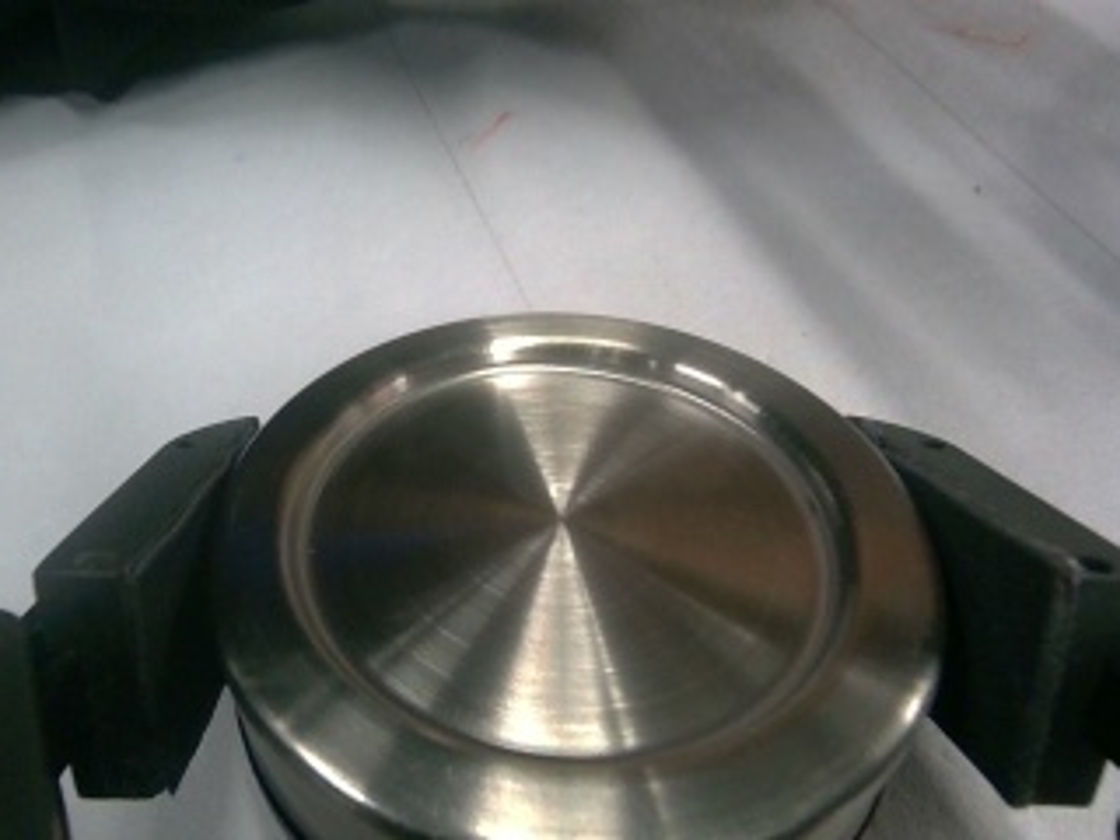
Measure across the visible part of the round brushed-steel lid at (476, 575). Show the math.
Real span ≈ 6.5 cm
Opposite edges: (218, 575), (932, 575)
Span in pixels = 932 - 218 = 714 px
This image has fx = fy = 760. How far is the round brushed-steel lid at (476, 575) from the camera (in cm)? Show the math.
Distance = focal length * real span / span in pixels = 760 * 6.5 / 714 = 6.9 cm
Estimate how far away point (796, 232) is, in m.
0.135
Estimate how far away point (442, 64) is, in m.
0.169
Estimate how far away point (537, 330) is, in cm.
8.8
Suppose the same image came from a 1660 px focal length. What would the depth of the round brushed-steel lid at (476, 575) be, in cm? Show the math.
Distance = focal length * real span / span in pixels = 1660 * 6.5 / 714 = 15.1 cm
